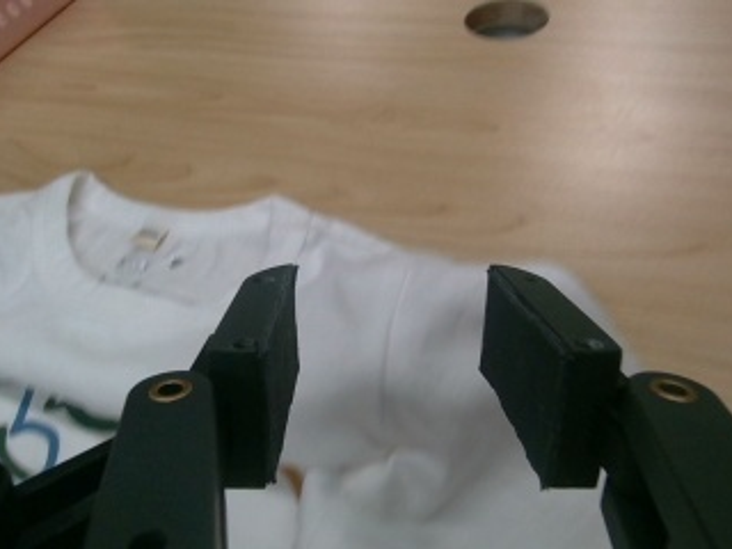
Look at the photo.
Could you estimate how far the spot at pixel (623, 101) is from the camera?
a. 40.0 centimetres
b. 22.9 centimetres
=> b
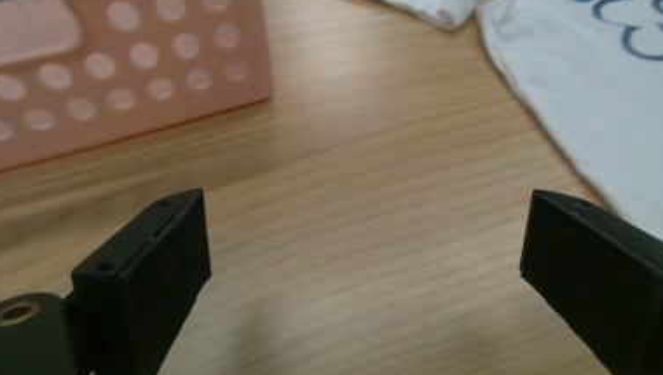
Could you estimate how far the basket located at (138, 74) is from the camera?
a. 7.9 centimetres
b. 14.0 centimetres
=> b
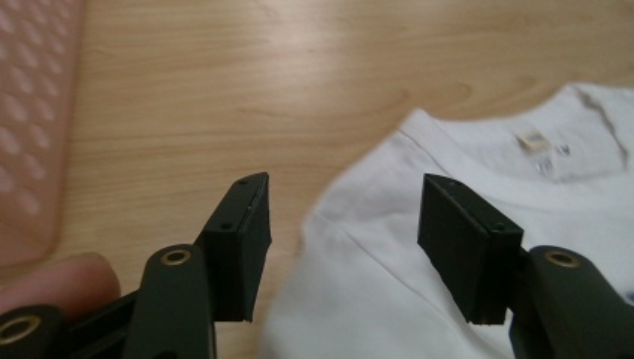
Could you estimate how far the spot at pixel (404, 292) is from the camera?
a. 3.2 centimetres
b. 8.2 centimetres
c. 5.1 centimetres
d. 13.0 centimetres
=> d
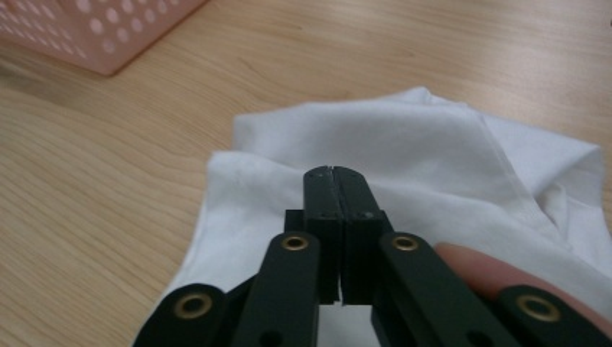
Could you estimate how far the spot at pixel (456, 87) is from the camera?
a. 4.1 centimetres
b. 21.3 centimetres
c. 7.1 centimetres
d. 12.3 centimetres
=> b
